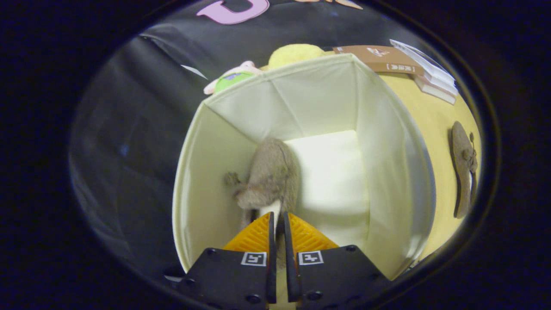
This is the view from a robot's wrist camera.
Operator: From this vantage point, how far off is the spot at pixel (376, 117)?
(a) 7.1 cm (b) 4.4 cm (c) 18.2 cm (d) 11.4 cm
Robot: (d) 11.4 cm
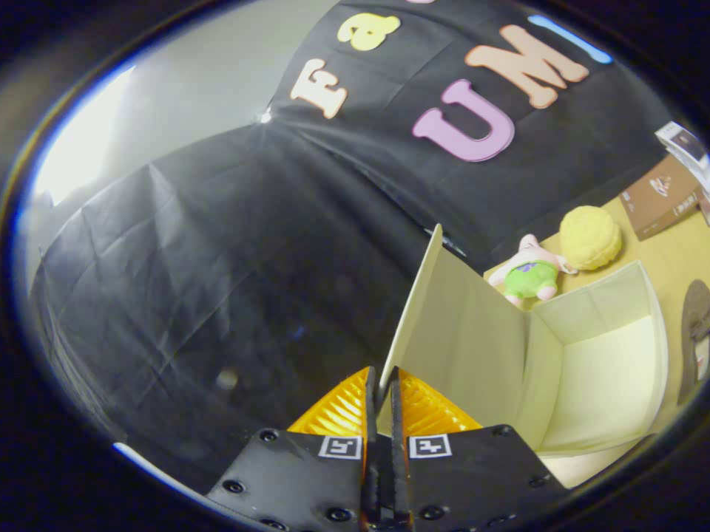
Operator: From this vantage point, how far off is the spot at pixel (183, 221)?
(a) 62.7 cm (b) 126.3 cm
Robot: (a) 62.7 cm
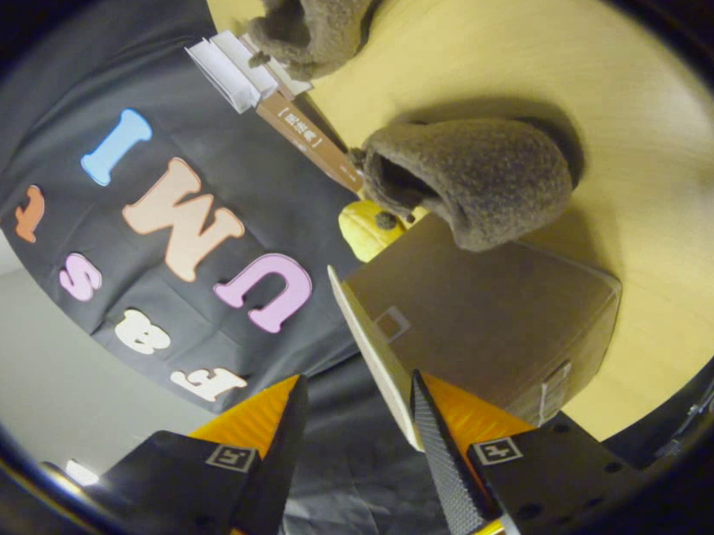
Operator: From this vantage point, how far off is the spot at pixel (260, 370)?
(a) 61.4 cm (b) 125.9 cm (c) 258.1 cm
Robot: (b) 125.9 cm
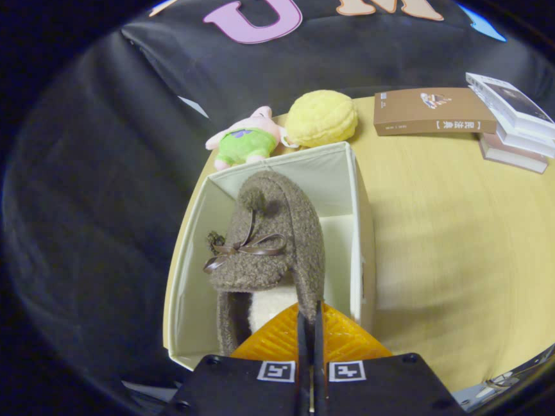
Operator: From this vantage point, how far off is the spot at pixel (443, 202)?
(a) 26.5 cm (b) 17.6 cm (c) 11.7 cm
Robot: (a) 26.5 cm
